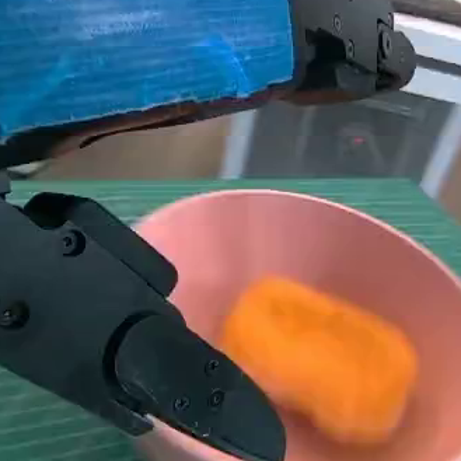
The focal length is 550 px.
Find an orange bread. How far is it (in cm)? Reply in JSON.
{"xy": [324, 356], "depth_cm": 29.4}
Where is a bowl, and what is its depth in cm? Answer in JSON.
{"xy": [224, 240], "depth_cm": 33.0}
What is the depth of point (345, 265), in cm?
35.4
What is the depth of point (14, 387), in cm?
29.2
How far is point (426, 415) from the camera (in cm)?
28.2
